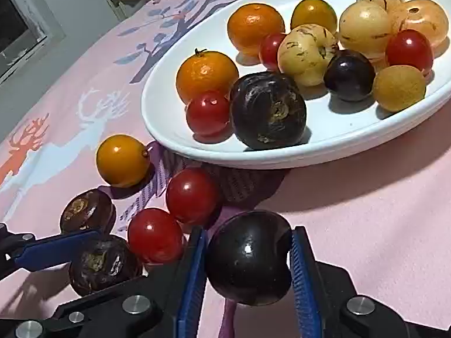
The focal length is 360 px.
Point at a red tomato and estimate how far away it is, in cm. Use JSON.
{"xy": [193, 195], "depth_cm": 18.7}
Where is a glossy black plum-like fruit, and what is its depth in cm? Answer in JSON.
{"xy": [245, 258], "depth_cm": 10.5}
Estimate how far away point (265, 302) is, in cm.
11.0
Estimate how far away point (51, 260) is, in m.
0.187
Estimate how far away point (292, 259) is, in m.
0.111
